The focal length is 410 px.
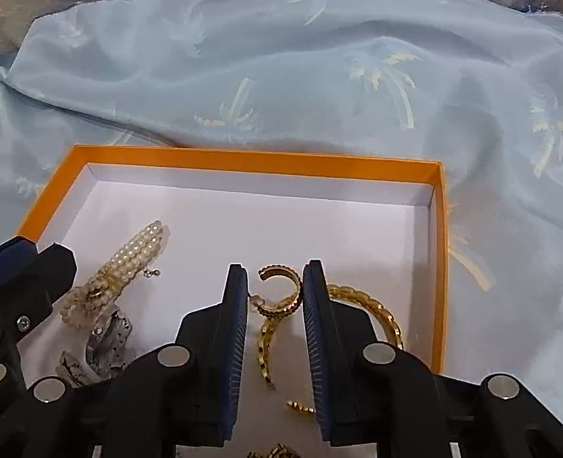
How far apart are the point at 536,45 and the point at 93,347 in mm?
277

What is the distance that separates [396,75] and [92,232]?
0.19 m

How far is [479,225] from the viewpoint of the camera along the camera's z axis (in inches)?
6.78

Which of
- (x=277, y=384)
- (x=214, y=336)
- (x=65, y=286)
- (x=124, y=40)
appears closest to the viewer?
(x=214, y=336)

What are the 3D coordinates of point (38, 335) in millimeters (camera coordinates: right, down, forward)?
(-127, 60, 184)

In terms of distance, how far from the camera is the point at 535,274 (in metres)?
0.15

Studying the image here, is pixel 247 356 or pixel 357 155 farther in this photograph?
pixel 357 155

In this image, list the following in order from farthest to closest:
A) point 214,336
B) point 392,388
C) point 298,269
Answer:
1. point 298,269
2. point 214,336
3. point 392,388

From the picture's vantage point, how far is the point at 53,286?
130mm

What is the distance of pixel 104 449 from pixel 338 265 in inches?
5.51

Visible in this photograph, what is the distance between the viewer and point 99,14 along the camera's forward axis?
241 mm

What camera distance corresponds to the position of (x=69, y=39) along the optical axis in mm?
253

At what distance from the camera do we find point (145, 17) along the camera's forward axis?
0.24 m

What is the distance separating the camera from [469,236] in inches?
6.83

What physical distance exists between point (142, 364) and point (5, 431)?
3.3 centimetres

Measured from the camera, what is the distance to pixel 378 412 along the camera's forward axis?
68 mm

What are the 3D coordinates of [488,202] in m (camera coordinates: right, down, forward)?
(0.096, -0.010, 0.172)

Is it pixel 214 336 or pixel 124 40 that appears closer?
pixel 214 336

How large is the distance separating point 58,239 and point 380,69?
0.21 m

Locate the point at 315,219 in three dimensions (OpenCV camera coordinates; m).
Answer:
(0.017, -0.004, 0.199)

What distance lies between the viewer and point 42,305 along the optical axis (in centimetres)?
11.8

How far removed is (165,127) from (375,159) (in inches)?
4.69

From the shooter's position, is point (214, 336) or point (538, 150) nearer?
point (214, 336)
